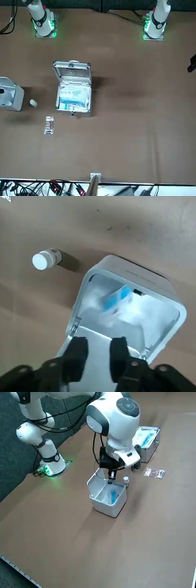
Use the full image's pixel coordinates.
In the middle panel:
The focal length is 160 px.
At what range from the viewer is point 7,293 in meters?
0.420

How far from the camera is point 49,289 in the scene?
38.2 cm

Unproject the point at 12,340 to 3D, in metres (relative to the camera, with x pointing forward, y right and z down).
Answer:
(0.495, -0.260, 0.141)

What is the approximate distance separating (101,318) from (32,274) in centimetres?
19.1

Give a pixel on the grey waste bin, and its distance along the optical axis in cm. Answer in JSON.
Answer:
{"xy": [140, 275], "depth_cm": 24.1}

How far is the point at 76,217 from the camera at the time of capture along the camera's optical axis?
11.73 inches

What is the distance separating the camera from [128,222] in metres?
0.279

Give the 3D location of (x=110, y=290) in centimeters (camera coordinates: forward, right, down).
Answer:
(32.2, 2.7, -0.7)

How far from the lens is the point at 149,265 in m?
0.300

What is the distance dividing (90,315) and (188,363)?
285mm

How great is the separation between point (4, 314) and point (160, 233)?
1.462ft

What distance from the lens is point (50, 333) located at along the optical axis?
442 millimetres

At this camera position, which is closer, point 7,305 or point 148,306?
point 148,306

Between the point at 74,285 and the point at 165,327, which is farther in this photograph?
the point at 74,285

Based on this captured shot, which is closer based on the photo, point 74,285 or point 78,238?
point 78,238

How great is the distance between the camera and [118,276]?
0.661 ft

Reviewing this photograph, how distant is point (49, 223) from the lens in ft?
1.034

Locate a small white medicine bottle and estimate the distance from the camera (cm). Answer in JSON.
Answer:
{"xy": [45, 260], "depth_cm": 28.7}

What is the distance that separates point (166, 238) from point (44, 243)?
24.0cm
